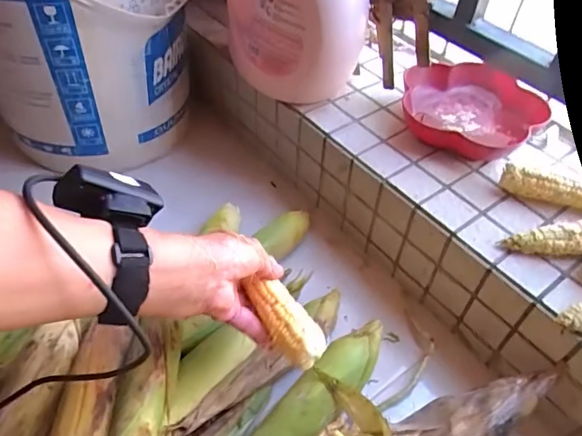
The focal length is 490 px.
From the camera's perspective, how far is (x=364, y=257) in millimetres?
632

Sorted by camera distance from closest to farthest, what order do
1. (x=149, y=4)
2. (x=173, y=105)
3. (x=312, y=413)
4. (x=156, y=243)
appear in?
(x=156, y=243), (x=312, y=413), (x=149, y=4), (x=173, y=105)

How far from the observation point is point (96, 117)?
65.4 centimetres

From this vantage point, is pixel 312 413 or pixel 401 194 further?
pixel 401 194

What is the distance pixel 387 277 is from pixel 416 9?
0.33 m

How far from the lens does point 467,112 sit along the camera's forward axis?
636 millimetres

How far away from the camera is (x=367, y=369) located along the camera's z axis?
49.1 centimetres

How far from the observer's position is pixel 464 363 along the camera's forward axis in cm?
57.2

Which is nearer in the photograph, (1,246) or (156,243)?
(1,246)

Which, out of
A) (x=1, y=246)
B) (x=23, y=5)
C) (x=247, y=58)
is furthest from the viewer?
(x=247, y=58)

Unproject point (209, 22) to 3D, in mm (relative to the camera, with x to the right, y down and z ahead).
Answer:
(-137, -331, 820)

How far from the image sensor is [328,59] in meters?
0.58

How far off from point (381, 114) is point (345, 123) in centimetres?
5.6

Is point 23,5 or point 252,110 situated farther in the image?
point 252,110

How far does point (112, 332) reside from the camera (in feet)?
1.53

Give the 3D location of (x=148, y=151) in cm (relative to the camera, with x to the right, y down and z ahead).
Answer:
(-21.6, -10.1, 73.3)

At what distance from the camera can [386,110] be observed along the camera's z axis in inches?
25.65

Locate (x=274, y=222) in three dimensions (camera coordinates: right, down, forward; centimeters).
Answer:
(-2.0, 0.6, 61.7)

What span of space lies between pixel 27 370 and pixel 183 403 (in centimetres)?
14.1

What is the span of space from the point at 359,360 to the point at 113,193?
0.972 ft

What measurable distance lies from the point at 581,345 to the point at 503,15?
1.349 ft

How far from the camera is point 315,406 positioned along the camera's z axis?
0.46 metres

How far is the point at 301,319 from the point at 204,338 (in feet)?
0.50
